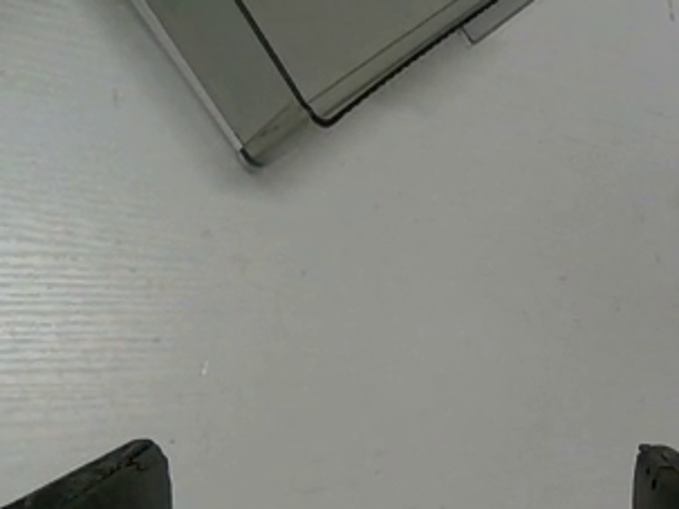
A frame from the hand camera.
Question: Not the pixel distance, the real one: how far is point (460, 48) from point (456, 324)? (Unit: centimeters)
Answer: The distance is about 13.0cm.

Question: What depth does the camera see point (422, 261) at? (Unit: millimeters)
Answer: The camera is 375mm from point (422, 261).

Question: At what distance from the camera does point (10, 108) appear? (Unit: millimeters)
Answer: Depth: 300mm.

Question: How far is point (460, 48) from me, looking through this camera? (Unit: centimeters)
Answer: Close to 41.6cm.

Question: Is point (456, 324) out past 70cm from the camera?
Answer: no

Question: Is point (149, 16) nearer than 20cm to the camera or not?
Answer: no

